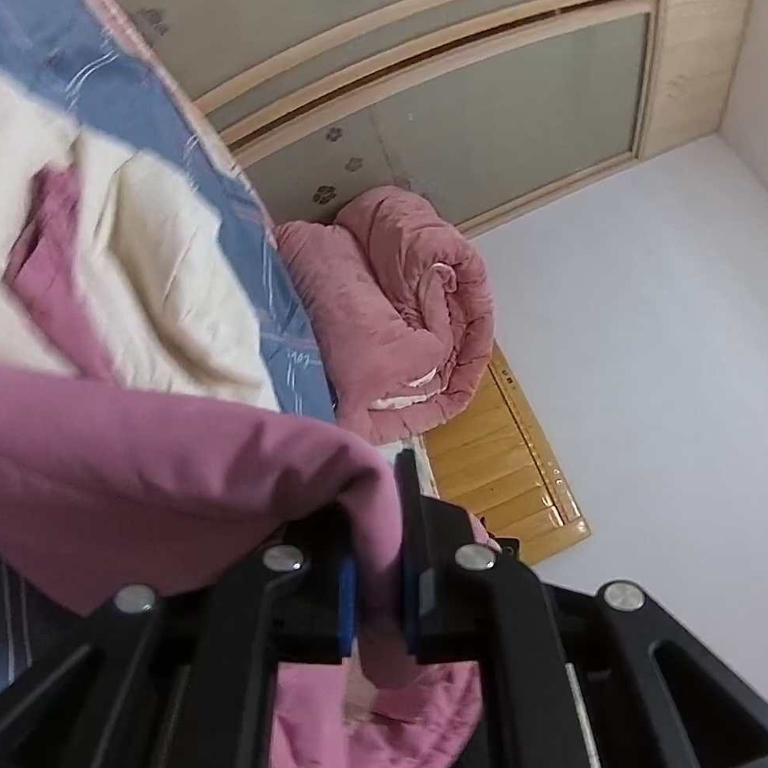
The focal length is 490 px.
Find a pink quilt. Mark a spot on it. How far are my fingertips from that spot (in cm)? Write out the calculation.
Where the fingertips would meet: at (374, 466), depth ≈ 13.1 cm
Pink quilt: at (393, 289), depth ≈ 120.0 cm
Ahead = object depth − fingertip depth = 120.0 − 13.1 = 106.9 cm
Right of the fingertips ≈ 4.5 cm
Down from the fingertips ≈ -16.0 cm
Distance = √(ahead² + right² + down²) = √(106.9² + 4.5² + (-16.0)²) = 108.2 cm
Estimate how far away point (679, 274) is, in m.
1.57
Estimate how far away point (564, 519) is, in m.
1.33
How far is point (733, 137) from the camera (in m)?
1.63
